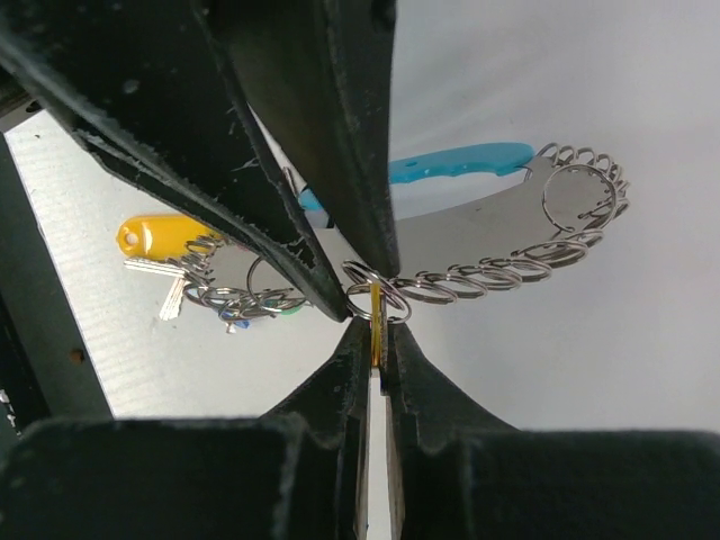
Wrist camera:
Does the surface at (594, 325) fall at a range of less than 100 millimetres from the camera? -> No
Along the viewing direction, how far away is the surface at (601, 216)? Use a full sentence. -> The distance from the camera to the surface at (601, 216) is 157 millimetres.
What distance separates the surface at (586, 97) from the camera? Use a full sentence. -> From where the picture was taken, the surface at (586, 97) is about 291 millimetres away.
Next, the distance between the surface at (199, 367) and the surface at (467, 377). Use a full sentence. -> Taking depth into account, the surface at (199, 367) and the surface at (467, 377) are 159 millimetres apart.
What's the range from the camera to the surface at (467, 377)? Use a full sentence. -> The distance between the lens and the surface at (467, 377) is 302 millimetres.
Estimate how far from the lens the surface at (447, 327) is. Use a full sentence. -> The distance between the camera and the surface at (447, 327) comes out to 294 millimetres.
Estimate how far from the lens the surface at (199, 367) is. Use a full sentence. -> The distance between the camera and the surface at (199, 367) comes out to 267 millimetres.
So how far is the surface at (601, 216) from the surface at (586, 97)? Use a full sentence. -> distance from the surface at (601, 216) to the surface at (586, 97) is roughly 172 millimetres
